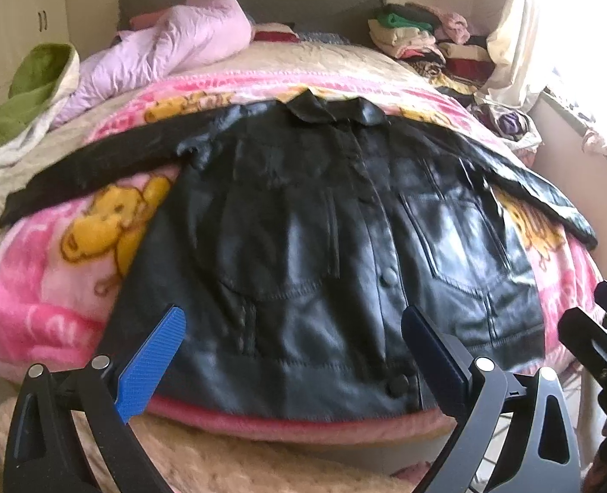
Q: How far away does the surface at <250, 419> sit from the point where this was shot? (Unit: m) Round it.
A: 0.16m
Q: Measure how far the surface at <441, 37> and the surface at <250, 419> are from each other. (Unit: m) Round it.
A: 2.09m
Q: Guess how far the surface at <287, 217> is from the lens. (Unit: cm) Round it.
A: 27cm
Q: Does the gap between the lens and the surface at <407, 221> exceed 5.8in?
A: yes
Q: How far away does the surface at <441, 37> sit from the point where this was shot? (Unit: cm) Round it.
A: 120cm
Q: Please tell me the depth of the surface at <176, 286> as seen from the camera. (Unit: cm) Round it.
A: 20cm
